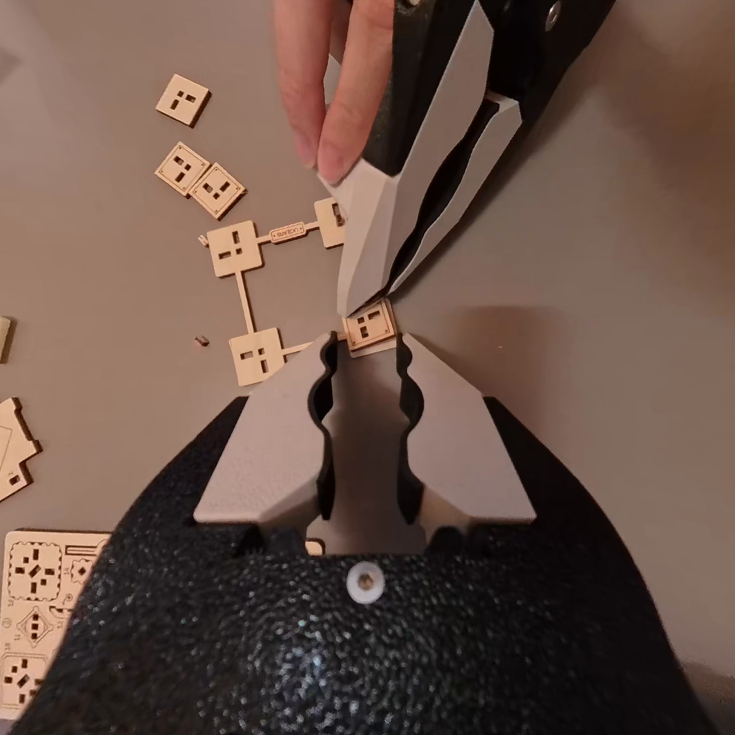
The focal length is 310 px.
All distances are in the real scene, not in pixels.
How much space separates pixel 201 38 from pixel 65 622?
1.045 ft

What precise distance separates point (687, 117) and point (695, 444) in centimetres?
16.0

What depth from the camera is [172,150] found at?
0.173 meters

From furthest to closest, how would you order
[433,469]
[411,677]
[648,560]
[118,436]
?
[118,436] > [648,560] > [433,469] > [411,677]

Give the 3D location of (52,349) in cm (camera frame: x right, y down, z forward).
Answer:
(-17.1, -1.0, 17.0)

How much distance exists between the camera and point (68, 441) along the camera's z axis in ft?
0.543

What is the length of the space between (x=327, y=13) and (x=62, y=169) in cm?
17.8

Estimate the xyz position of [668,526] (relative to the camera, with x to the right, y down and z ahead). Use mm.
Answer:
(138, 73, 142)

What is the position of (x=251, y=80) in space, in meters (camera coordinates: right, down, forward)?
(-0.064, -0.158, 0.172)

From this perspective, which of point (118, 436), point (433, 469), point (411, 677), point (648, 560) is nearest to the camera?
point (411, 677)

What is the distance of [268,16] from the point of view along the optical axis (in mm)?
174

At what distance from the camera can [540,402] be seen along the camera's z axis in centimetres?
15.1

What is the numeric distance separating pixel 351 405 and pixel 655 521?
0.493 feet

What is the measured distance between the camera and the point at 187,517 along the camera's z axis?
63mm

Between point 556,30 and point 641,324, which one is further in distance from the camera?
point 641,324

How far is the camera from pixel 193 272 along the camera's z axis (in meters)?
0.168

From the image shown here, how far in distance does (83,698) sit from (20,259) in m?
0.231

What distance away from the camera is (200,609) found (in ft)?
0.153

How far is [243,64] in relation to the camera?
0.173 metres

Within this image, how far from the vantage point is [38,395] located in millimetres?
169

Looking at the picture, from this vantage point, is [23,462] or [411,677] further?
[23,462]

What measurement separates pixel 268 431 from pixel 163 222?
155 millimetres

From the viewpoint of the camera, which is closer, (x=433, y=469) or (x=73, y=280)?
(x=433, y=469)
